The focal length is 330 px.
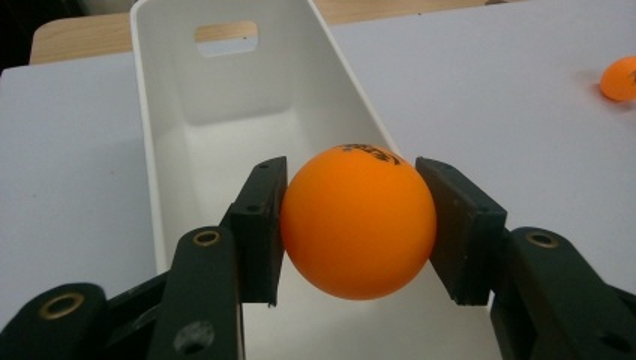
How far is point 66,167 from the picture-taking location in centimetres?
22.8

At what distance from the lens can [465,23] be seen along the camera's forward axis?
371mm

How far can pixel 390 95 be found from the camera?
11.71 inches

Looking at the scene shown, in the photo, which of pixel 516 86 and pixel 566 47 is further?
pixel 566 47

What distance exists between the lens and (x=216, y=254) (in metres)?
0.067

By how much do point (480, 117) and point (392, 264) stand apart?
25.8cm

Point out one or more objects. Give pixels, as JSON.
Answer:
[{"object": "white bin", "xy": [161, 171]}]

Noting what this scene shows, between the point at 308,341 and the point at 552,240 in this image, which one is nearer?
the point at 552,240

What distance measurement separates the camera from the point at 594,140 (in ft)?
0.937

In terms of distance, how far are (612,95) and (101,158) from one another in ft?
1.469

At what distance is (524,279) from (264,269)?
55 mm

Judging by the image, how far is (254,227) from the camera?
0.247ft

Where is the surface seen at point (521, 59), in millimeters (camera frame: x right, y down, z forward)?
(215, -128, 342)

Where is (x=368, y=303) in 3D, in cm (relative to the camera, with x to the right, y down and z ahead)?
(3.0, 7.3, 19.3)

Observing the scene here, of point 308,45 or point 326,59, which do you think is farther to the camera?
point 308,45

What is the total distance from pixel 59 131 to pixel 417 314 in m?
0.278

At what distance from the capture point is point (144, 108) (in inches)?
5.37

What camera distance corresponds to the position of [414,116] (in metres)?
0.285
